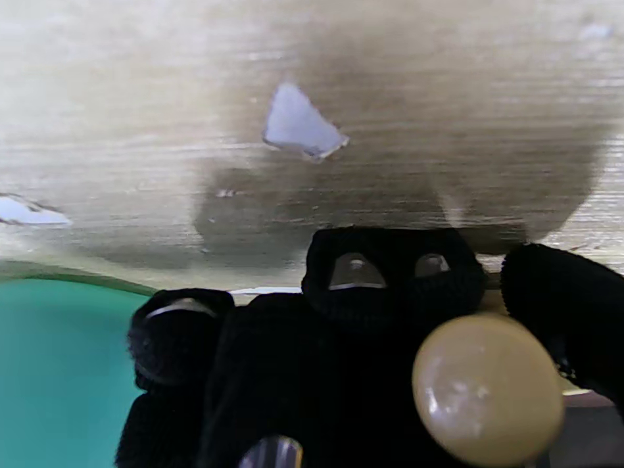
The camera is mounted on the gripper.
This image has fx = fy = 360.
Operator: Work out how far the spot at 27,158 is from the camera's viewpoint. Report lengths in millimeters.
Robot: 68 mm
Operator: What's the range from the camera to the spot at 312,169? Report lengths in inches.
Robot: 2.6 in
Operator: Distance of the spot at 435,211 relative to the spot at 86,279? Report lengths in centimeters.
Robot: 12.6 cm
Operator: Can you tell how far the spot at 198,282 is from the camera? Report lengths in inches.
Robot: 5.2 in
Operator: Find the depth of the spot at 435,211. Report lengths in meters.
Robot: 0.071 m
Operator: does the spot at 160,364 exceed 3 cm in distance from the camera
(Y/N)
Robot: Y
